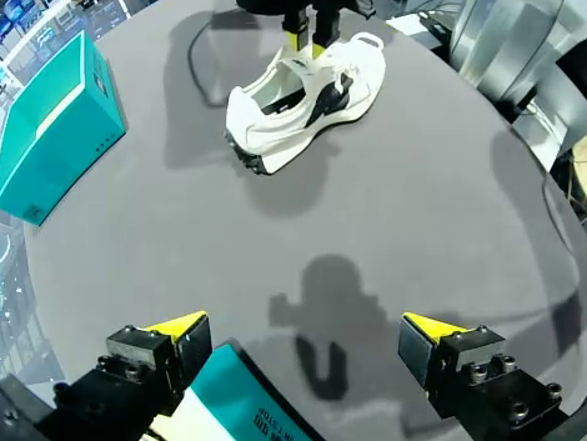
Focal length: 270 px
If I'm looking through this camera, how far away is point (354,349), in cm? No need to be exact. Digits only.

29

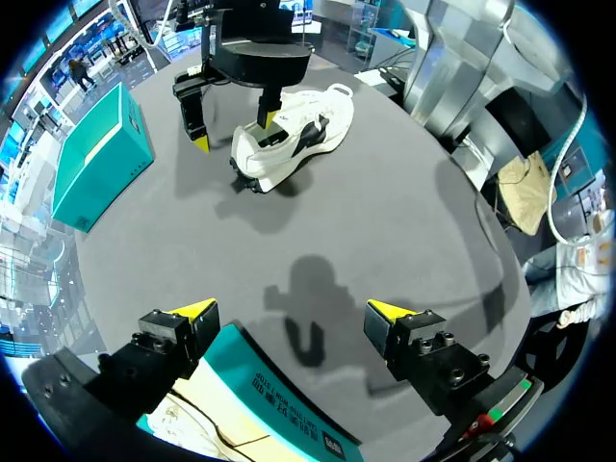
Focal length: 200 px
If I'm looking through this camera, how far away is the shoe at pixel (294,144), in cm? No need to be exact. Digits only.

30

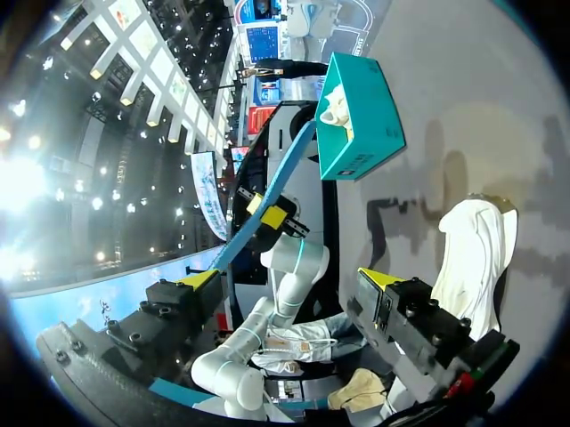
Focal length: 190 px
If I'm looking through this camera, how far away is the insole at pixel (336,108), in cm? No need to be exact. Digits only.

57

